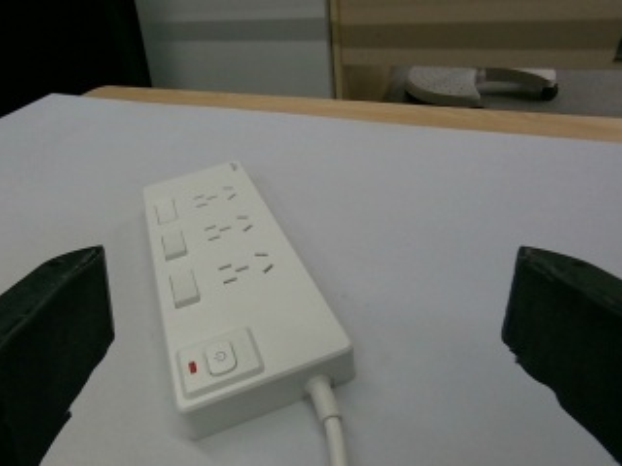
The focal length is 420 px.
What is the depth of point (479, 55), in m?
1.335
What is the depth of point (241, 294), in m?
0.234
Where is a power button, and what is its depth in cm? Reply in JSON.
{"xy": [220, 358], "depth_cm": 19.9}
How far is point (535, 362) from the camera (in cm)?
8.3
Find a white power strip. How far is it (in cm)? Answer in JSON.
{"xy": [255, 334], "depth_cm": 21.0}
